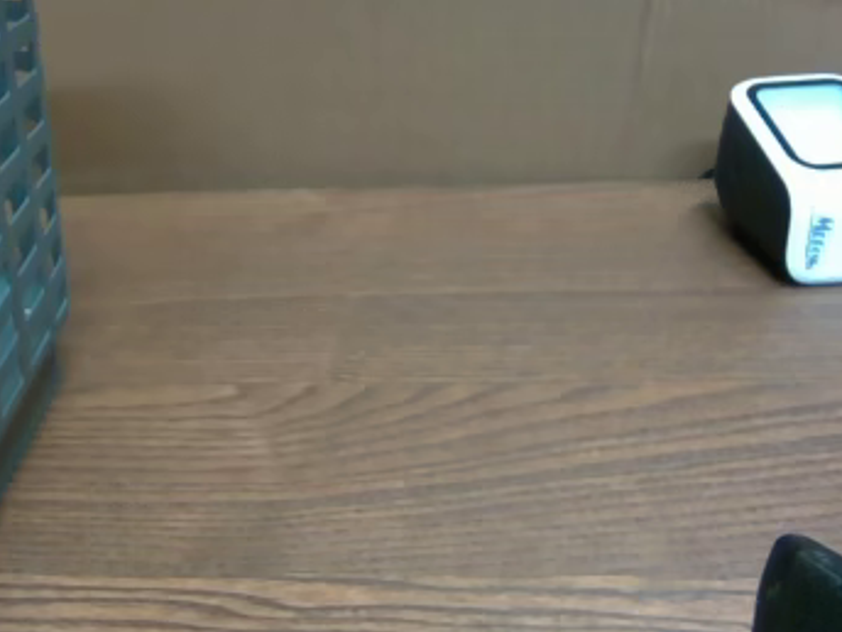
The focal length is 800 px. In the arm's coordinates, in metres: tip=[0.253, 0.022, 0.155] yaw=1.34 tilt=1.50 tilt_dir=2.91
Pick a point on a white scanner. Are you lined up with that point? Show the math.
White scanner: pixel (828, 180)
Going straight down, the gripper lands: below the picture
Error right in the picture ~ 0.272 m
Error up in the picture ~ 0.343 m
Picture right, in the arm's axes = (cos(yaw), sin(yaw)) = (cos(1.34), sin(1.34)) = (0.229, 0.973)
Picture up, in the arm's axes = (-sin(yaw), cos(yaw)) = (-0.973, 0.229)
Move = error right * picture right + error up * picture up = 0.272 * (0.229, 0.973) + 0.343 * (-0.973, 0.229) = (-0.271, 0.343) m
Goal = tip + move = (0.253, 0.022) + (-0.271, 0.343) = (-0.018, 0.365) m
Distance to move = sqrt((-0.271)**2 + 0.343**2) = 0.437 m
Lined up (within 0.02 m)? 0.437 >= 0.02, so no
